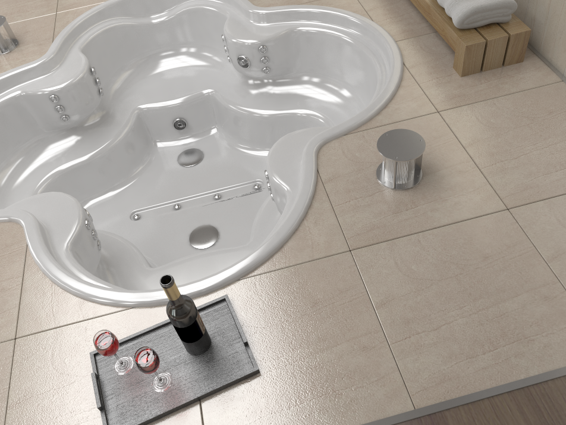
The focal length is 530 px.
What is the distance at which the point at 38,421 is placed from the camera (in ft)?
4.39

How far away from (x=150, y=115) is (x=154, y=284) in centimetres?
117

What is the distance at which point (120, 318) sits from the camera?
1510 millimetres

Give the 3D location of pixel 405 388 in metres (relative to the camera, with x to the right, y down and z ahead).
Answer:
(0.30, 0.43, 1.28)

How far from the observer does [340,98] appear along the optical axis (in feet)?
8.67

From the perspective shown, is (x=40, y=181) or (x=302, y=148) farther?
(x=40, y=181)

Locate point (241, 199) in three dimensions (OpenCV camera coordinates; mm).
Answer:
(-207, -67, 2645)

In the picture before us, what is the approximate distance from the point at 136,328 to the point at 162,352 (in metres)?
0.12

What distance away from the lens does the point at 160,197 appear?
272 cm

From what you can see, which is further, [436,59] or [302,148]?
[436,59]

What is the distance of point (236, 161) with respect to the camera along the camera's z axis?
9.29 ft

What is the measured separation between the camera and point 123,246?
7.24ft

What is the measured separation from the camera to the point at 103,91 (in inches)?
112

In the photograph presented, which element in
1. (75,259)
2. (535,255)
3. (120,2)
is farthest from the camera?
(120,2)

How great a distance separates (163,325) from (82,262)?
569 mm

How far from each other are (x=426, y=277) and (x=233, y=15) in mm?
1812

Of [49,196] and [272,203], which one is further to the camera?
[272,203]

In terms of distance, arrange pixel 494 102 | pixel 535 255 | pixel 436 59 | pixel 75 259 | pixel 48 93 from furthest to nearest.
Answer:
1. pixel 48 93
2. pixel 436 59
3. pixel 494 102
4. pixel 75 259
5. pixel 535 255

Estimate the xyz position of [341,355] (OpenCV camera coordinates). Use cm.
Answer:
(15, 37, 136)

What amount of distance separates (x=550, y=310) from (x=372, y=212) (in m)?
0.56

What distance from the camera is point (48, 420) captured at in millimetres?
1336

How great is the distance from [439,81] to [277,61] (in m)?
0.88

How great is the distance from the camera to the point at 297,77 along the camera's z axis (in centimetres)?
273
